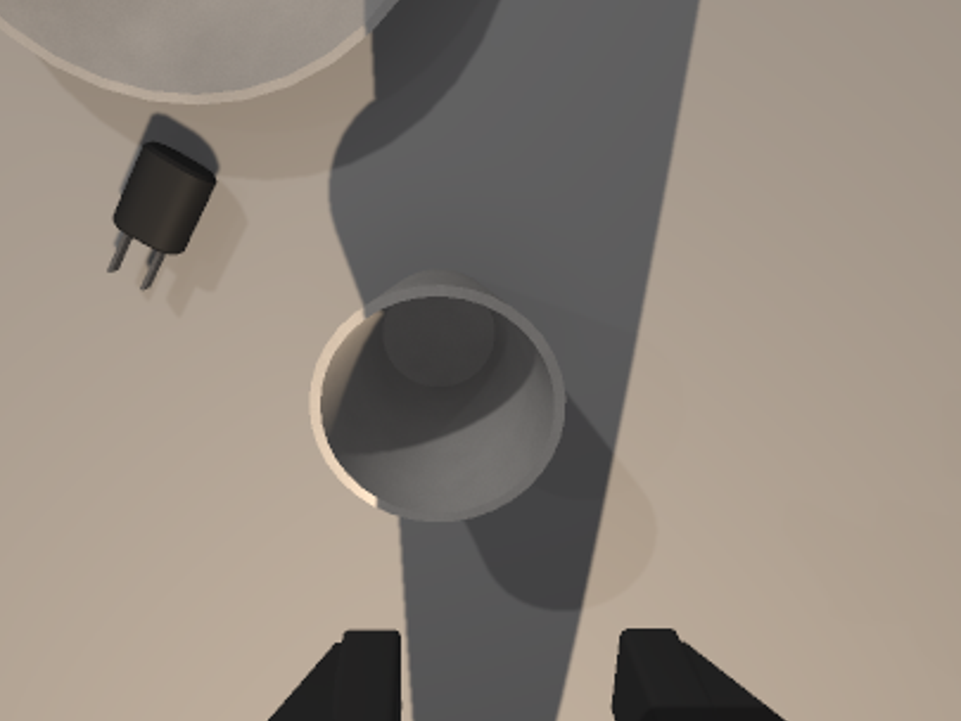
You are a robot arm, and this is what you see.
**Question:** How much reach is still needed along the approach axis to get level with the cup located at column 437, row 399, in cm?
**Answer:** About 17.2 cm.

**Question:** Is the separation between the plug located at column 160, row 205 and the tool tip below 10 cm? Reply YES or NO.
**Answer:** NO.

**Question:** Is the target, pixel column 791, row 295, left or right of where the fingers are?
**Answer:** Right.

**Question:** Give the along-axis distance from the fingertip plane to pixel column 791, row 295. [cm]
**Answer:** About 18.2 cm.

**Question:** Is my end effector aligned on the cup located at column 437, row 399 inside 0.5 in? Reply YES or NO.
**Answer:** NO.

